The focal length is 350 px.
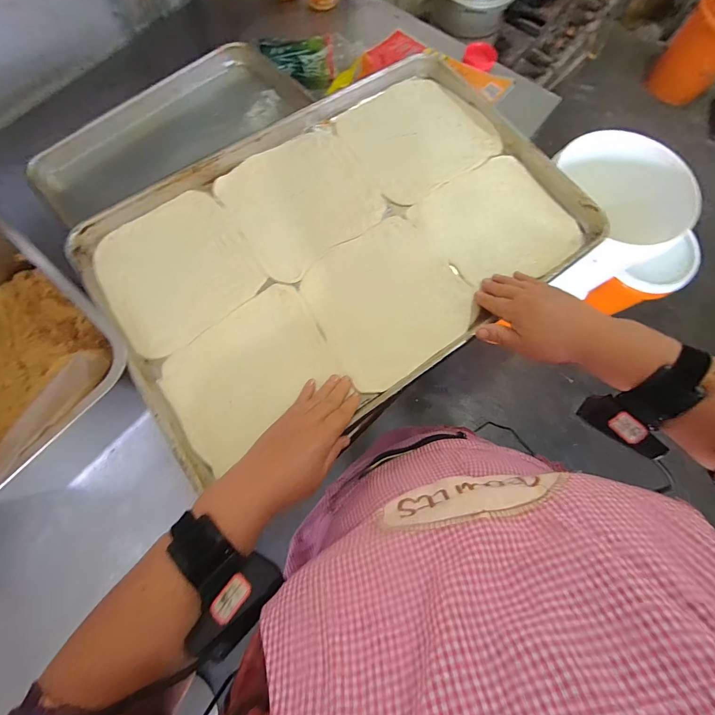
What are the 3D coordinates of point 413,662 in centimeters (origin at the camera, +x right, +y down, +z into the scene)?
(2.7, 14.8, 17.7)

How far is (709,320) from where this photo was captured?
1549mm

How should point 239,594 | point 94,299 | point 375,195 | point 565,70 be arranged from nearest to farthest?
point 239,594 → point 94,299 → point 375,195 → point 565,70

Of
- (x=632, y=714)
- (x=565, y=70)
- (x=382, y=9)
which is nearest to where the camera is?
(x=632, y=714)

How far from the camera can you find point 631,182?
73.0 cm

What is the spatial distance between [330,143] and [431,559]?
0.531 metres

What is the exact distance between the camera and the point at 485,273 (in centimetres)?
46.4

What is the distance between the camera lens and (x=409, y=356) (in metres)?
0.440

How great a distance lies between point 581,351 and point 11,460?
0.557 m

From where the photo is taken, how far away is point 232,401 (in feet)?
1.342

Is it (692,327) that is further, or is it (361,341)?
(692,327)

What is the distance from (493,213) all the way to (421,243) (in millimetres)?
119

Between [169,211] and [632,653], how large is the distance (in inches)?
22.99

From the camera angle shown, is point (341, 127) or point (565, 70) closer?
point (341, 127)

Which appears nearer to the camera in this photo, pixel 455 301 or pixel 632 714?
pixel 632 714

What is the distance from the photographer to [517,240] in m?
0.486

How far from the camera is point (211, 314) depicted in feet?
1.439

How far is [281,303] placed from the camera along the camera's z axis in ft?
1.450

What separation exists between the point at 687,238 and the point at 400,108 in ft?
3.662

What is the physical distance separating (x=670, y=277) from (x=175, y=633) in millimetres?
1421

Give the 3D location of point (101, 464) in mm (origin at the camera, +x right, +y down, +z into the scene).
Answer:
(-357, 147, 494)

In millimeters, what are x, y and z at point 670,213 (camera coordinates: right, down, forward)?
(648, -302, 719)

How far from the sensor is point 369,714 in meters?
0.165
